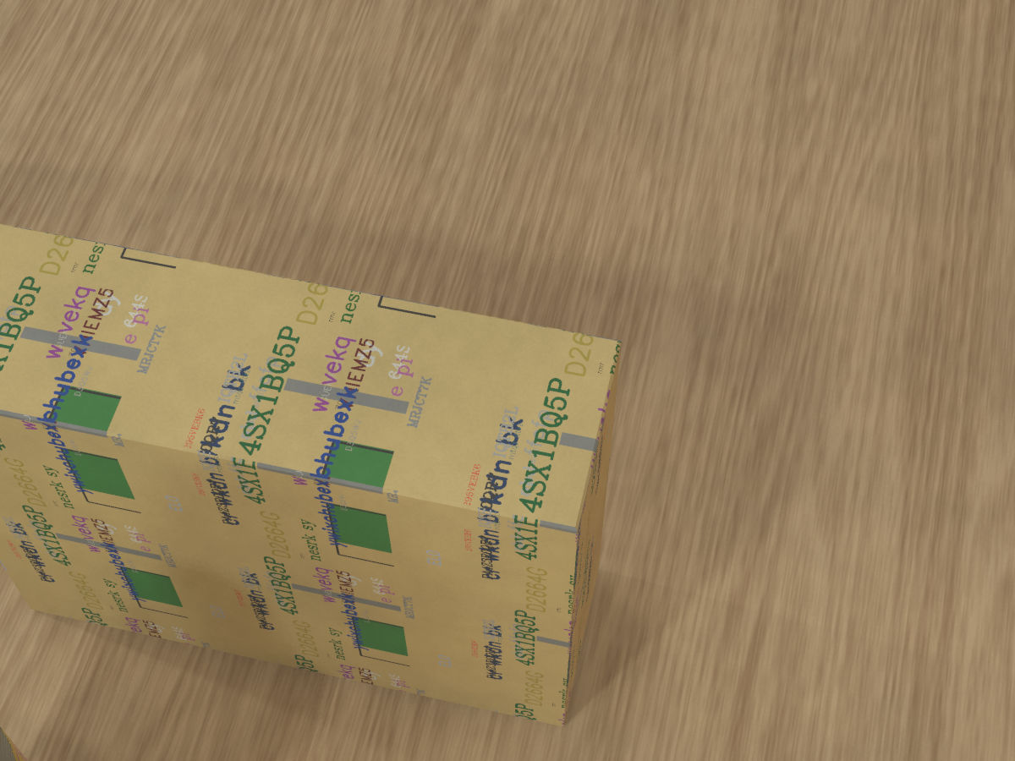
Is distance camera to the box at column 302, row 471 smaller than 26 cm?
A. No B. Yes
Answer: A.
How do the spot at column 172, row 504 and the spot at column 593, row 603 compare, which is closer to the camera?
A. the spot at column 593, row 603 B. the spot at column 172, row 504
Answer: B.
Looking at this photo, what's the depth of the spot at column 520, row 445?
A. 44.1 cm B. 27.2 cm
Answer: A.
